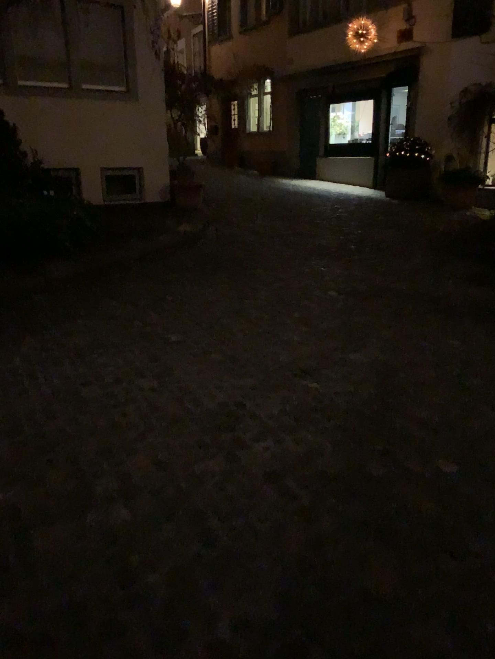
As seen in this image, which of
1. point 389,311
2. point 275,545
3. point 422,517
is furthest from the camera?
point 389,311

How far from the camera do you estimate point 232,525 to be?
2002 millimetres

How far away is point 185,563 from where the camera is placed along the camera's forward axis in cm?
181

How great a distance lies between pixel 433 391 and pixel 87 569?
2074 millimetres

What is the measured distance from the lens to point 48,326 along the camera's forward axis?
3998mm

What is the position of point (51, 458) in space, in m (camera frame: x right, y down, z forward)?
(-0.85, 0.59, 2.38)

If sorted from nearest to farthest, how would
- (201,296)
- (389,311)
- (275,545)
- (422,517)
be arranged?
(275,545)
(422,517)
(389,311)
(201,296)

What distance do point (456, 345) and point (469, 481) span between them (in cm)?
163

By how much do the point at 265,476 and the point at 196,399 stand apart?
30.5 inches

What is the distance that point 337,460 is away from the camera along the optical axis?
7.91ft

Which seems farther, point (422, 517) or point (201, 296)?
point (201, 296)

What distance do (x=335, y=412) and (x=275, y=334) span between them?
45.3 inches

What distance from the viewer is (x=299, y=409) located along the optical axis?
285cm

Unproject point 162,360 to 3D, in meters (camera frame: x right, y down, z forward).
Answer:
(-0.52, 0.24, 3.42)

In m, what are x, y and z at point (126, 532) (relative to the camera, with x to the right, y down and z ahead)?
(-0.43, 0.75, 1.96)

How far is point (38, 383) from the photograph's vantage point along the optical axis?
3.09 metres

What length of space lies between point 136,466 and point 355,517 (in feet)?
3.07

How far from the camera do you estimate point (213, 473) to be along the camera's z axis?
2309 millimetres

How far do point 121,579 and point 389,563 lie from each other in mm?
881

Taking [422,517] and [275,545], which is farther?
[422,517]

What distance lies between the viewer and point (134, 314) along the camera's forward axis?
4281 millimetres

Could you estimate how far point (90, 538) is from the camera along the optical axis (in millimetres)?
1923
